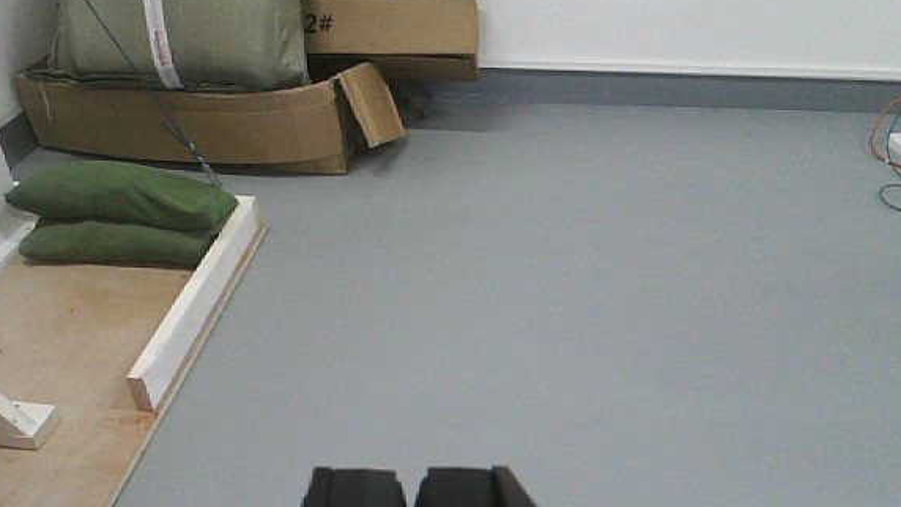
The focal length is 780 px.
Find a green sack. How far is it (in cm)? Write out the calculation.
Position in the image: (87, 189)
Edges: (17, 185), (237, 203)
Span in pixels = sqrt((237 - 17)^2 + (203 - 185)^2) = 221 px
Real span: about 48.2 cm
Distance from the camera = focal length * real span / span in pixels = 780 * 48.2 / 221 = 170.1 cm
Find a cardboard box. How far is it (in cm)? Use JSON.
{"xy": [307, 129], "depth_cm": 208.3}
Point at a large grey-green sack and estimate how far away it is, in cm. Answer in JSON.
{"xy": [233, 16], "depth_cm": 193.7}
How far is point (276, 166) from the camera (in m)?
2.200
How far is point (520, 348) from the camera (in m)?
1.562
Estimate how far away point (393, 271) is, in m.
1.793
